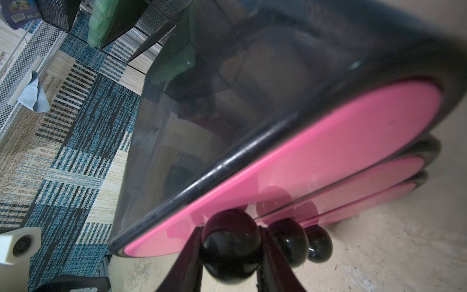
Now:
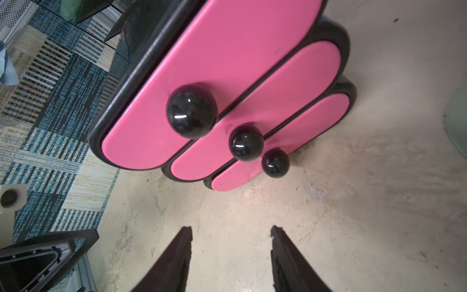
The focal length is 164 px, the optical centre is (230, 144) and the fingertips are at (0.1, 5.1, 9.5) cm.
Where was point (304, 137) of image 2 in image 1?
[347, 212]
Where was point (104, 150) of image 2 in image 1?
[126, 252]
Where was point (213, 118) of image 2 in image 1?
[255, 250]
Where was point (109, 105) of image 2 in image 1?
[132, 223]
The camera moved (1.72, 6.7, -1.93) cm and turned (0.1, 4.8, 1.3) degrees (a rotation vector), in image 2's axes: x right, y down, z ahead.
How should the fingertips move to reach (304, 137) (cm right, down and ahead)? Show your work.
Same point in image 1: (347, 212)
Lens distortion: small
With the camera's turn undone = (347, 212) rotated by (-0.1, -4.8, -1.3) degrees = (329, 206)
Shift in y = 206 − 137 = 69 px
Pixels from centre = 206 − 144 = 62 px
Depth = (focal length × move down − pixels from centre × move ahead) / shift = (164 × 6.7 − 62 × (-1.93)) / 69 = (1098.8 − (-119.66)) / 69 = 1218.46 / 69 = 17.7 cm
Right of the camera = (x − centre x) × depth / focal length = (304 − 230) × 17.7 / 164 = 8.0 cm
Down from the camera = (y − centre y) × depth / focal length = (137 − 144) × 17.7 / 164 = -0.8 cm
Offset = (right, down, depth) − fingertips = (8.0, -0.8, 17.7) − (0.1, 5.1, 9.5) = (7.9, -5.9, 8.2) cm
Between the fingers? no
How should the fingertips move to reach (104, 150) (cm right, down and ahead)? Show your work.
Same point in image 1: (126, 252)
Lens distortion: small
With the camera's turn undone = (126, 252) rotated by (-0.1, -4.8, -1.3) degrees = (108, 261)
Shift in y = 261 − 150 = 111 px
Pixels from centre = 261 − 144 = 117 px
Depth = (focal length × move down − pixels from centre × move ahead) / shift = (164 × 6.7 − 117 × (-1.93)) / 111 = (1098.8 − (-225.81)) / 111 = 1324.61 / 111 = 11.9 cm
Right of the camera = (x − centre x) × depth / focal length = (104 − 230) × 11.9 / 164 = -9.1 cm
Down from the camera = (y − centre y) × depth / focal length = (150 − 144) × 11.9 / 164 = 0.4 cm
Offset = (right, down, depth) − fingertips = (-9.1, 0.4, 11.9) − (0.1, 5.1, 9.5) = (-9.2, -4.7, 2.4) cm
Between the fingers? no
